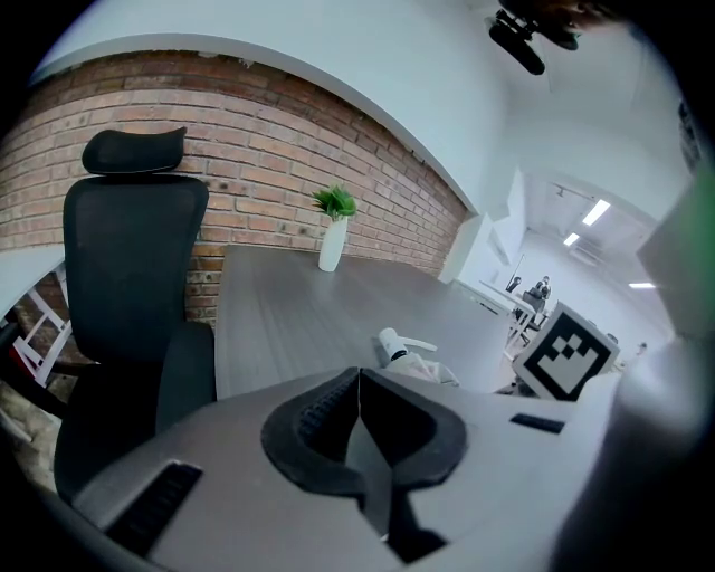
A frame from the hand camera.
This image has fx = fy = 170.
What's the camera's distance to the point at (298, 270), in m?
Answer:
Approx. 0.539 meters
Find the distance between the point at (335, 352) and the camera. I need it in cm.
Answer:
Approx. 28.1 centimeters
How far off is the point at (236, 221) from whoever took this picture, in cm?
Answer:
Approx. 54.3 centimeters
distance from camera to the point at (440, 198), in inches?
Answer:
Approx. 46.2 inches
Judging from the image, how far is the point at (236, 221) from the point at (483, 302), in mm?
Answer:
Approx. 1825 millimeters
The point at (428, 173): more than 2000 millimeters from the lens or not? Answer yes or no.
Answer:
No
